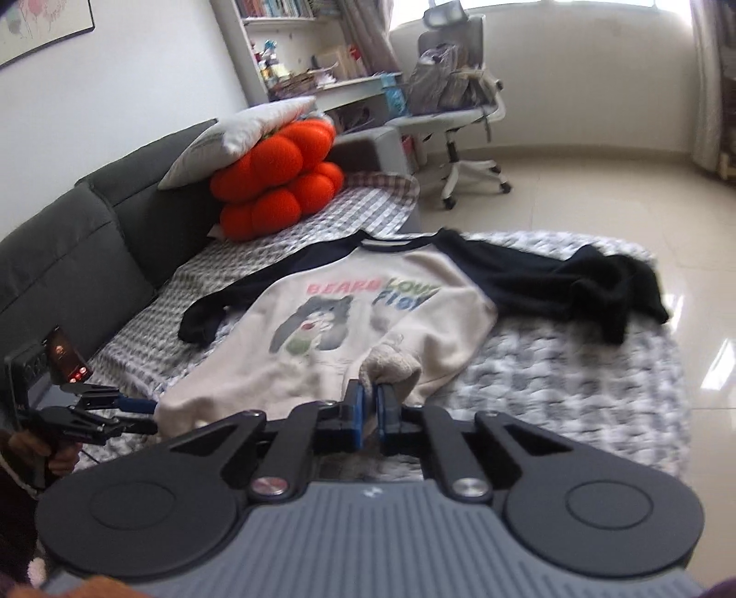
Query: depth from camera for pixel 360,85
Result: It's roughly 156.2cm from the lens.
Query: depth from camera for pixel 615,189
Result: It's roughly 137.2cm from the lens.
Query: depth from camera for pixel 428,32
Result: It's roughly 150.7cm from the lens.
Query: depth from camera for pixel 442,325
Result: It's roughly 35.2cm from the lens.
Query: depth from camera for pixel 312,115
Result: It's roughly 98.5cm from the lens.
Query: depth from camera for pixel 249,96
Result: It's roughly 140.0cm from the lens.
